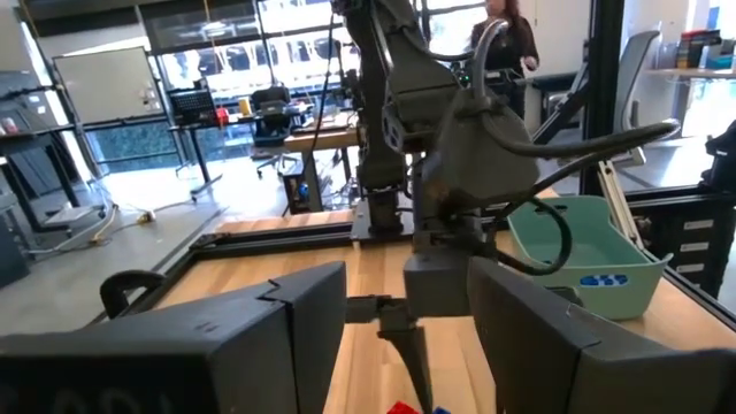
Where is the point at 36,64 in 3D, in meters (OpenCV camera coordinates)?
(-3.535, -1.533, 3.884)

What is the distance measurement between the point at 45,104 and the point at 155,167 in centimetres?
128.2

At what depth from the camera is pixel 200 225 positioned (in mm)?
3189

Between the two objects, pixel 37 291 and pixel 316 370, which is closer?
pixel 316 370

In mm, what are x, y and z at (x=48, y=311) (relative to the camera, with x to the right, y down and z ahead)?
(-1928, 600, 2199)

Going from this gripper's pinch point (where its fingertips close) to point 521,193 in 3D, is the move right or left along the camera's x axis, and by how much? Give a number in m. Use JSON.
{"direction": "right", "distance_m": 0.082}

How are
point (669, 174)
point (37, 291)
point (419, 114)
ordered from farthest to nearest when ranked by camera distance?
1. point (669, 174)
2. point (37, 291)
3. point (419, 114)

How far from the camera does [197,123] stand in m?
3.913

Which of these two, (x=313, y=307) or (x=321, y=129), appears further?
(x=321, y=129)

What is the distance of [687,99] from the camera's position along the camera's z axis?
3378mm

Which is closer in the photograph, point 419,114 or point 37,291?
point 419,114

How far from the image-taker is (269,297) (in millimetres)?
69

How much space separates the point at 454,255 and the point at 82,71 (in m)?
5.387

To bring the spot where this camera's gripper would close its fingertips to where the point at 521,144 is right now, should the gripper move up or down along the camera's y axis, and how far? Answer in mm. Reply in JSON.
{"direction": "up", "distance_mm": 58}

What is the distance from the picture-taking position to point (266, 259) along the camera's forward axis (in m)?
0.672

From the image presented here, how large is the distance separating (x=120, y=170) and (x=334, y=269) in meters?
5.444

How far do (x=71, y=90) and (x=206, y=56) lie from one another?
1.634m

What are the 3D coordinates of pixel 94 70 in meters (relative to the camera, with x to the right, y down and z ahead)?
(-3.144, -1.587, 4.179)

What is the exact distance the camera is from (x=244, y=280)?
1.998ft

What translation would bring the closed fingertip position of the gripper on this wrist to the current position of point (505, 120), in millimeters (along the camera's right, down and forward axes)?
(76, -77, 130)

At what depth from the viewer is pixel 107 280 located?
58.1 cm

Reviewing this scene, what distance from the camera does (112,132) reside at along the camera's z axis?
4421mm

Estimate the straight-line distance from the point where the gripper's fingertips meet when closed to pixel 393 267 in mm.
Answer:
485

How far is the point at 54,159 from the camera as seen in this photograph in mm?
3492

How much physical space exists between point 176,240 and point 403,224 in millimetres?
2800

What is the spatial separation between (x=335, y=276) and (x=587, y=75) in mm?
624

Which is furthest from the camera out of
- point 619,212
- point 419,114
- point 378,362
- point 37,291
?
point 37,291
